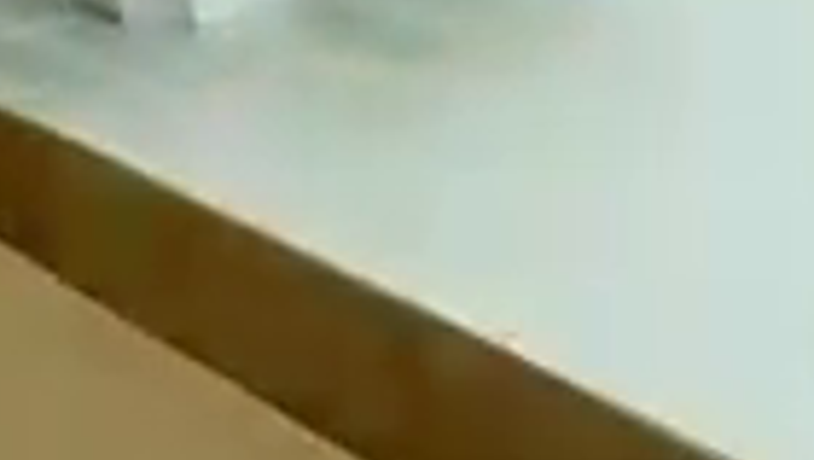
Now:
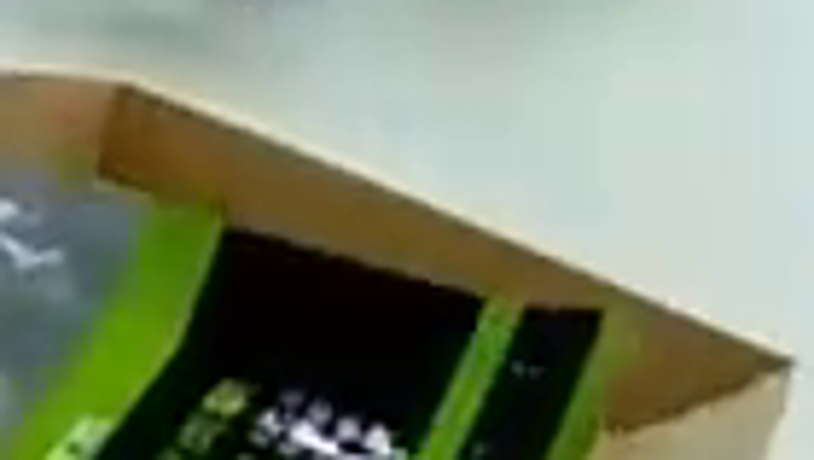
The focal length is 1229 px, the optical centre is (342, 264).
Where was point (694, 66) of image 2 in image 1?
[612, 138]
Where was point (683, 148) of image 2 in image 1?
[595, 231]
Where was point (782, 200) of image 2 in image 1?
[710, 299]
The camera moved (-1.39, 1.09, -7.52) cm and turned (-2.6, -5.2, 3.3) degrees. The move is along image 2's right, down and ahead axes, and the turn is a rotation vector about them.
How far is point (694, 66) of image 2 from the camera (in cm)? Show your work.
Same point in image 1: (612, 138)
Lens distortion: too large to triangulate
Depth ≈ 58.4 cm
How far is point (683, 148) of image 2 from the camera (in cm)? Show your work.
Same point in image 1: (595, 231)
Lens distortion: too large to triangulate
Depth ≈ 51.3 cm
